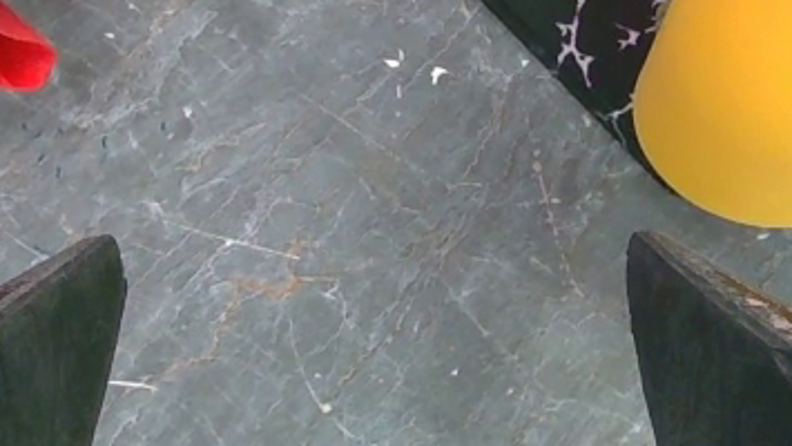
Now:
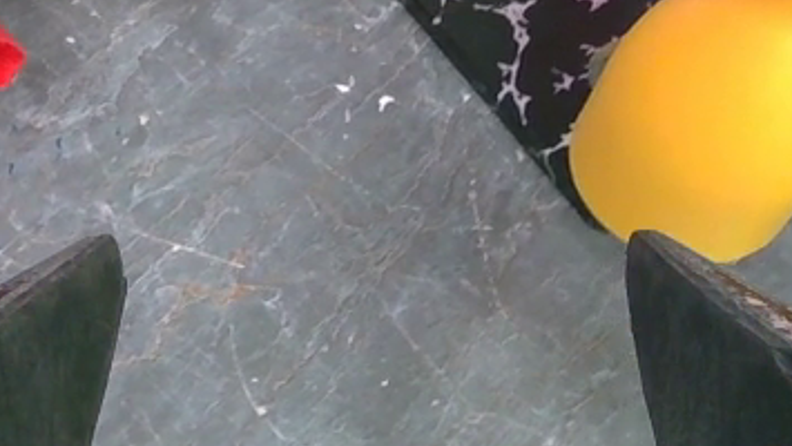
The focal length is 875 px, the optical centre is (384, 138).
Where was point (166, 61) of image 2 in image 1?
[207, 49]
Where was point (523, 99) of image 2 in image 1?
[585, 59]
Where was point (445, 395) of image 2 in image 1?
[520, 383]
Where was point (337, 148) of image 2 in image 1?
[390, 126]
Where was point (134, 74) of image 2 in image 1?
[176, 66]
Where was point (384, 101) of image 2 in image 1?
[437, 73]
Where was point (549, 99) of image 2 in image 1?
[614, 57]
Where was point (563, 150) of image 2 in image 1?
[629, 112]
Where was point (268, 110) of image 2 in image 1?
[316, 92]
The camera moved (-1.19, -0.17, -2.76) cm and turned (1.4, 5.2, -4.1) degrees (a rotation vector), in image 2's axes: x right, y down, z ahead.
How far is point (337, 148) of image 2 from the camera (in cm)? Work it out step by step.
Same point in image 1: (390, 126)
Lens distortion: small
Corrected for the turn = (390, 126) rotated by (-1.4, -5.2, 4.1) degrees = (311, 145)
Disparity in x = 311 − 337 = -26 px
Pixels from centre = 311 − 384 = -73 px
Depth = (focal length × move right − pixels from centre × move ahead) / disparity = (875 × (-1.19) − (-73) × (-2.76)) / (-26) = (-1041.25 − 201.48) / (-26) = -1242.73 / (-26) = 47.8 cm
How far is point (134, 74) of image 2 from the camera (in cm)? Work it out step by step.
Same point in image 1: (176, 66)
Lens distortion: small
Corrected for the turn = (176, 66) rotated by (-1.4, -5.2, 4.1) degrees = (96, 68)
Disparity in x = 96 − 134 = -38 px
Pixels from centre = 96 − 384 = -288 px
Depth = (focal length × move right − pixels from centre × move ahead) / disparity = (875 × (-1.19) − (-288) × (-2.76)) / (-38) = (-1041.25 − 794.88) / (-38) = -1836.13 / (-38) = 48.3 cm
